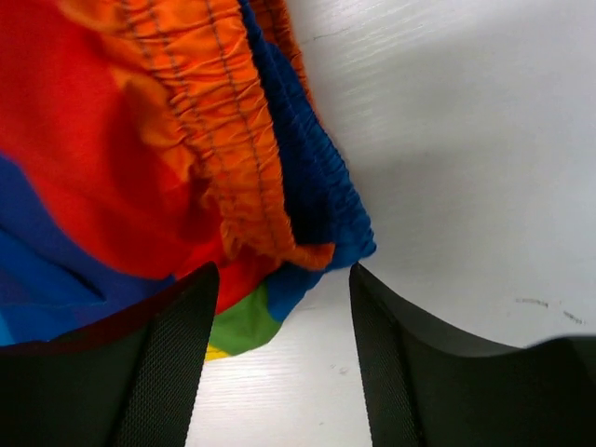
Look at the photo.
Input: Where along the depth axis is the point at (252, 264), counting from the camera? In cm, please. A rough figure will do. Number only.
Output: 16
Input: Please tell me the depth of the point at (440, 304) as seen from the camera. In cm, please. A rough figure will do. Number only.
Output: 19
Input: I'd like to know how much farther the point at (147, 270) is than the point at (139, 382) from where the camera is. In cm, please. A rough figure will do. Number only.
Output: 8
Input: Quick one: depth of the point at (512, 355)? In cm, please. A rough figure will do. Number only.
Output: 4
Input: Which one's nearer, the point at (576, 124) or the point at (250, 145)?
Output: point at (250, 145)
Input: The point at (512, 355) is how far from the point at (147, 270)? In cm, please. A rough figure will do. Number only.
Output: 14
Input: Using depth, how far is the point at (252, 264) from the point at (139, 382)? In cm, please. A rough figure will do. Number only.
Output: 8
